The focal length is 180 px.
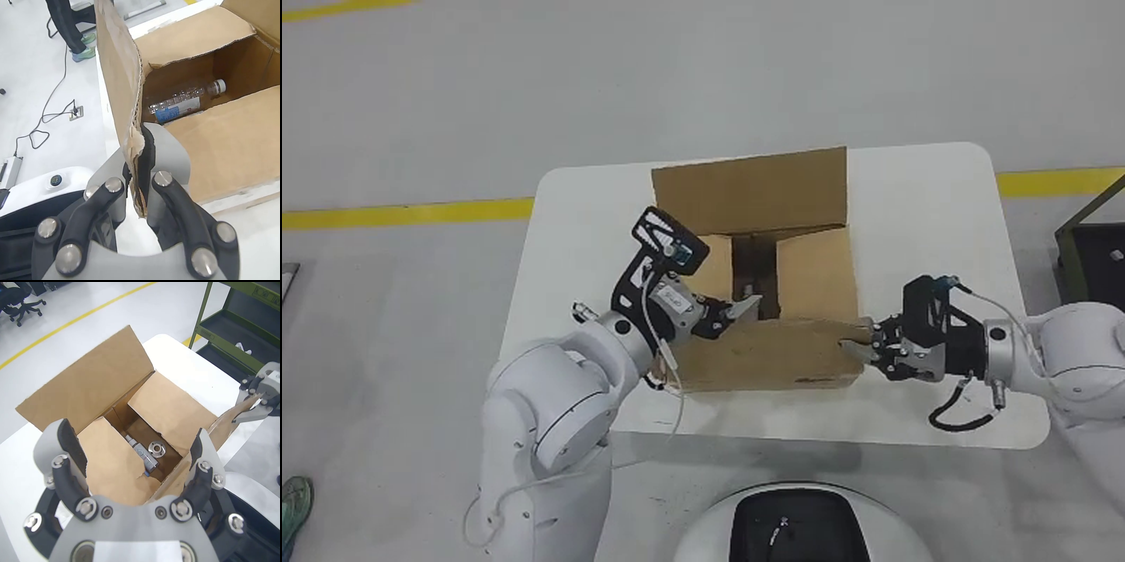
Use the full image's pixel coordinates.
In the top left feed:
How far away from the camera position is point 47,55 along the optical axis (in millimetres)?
2012

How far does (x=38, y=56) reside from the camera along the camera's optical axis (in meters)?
2.038

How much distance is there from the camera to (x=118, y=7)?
2.116 meters

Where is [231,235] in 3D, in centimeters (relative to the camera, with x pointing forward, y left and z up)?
(6.7, -3.5, -3.7)

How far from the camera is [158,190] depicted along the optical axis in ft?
0.267

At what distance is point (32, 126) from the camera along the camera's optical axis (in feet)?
4.848

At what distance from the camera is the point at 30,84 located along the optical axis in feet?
5.915

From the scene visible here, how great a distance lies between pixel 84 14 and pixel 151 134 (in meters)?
2.278

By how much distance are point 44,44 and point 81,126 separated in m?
1.594

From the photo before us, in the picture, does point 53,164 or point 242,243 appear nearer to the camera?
point 242,243

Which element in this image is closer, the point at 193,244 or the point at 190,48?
the point at 193,244

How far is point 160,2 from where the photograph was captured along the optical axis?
1852 millimetres

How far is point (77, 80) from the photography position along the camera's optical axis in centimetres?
160.9

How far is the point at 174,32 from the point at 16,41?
3091mm

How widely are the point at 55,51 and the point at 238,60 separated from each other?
2241 mm

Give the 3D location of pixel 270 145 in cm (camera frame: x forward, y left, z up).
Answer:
(17.1, -12.7, -0.6)
